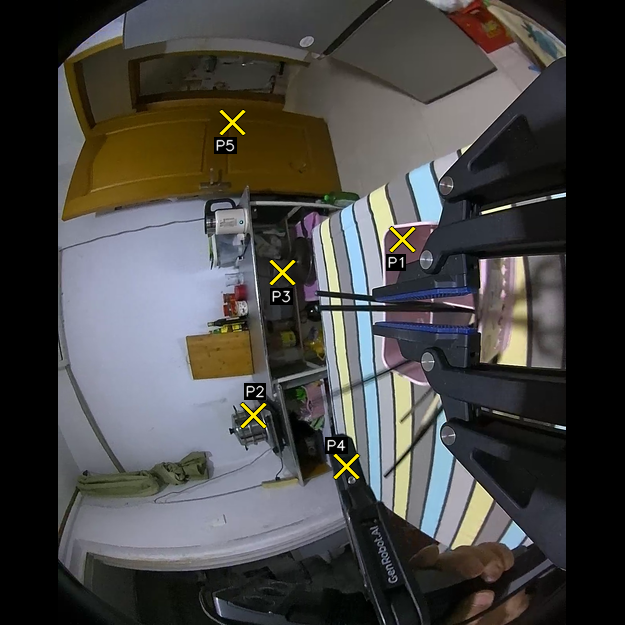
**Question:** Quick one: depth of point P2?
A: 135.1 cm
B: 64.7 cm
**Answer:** A

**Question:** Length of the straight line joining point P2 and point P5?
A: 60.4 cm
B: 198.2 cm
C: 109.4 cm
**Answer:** B

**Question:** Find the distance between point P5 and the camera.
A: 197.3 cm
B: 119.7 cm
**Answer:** B

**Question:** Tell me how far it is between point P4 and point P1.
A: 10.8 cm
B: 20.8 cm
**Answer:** B

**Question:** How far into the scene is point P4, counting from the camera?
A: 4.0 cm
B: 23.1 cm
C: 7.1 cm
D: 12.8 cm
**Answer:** D

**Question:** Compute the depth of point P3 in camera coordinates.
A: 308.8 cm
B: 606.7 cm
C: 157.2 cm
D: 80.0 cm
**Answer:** C

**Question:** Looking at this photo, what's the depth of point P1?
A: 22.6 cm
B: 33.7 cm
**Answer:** A

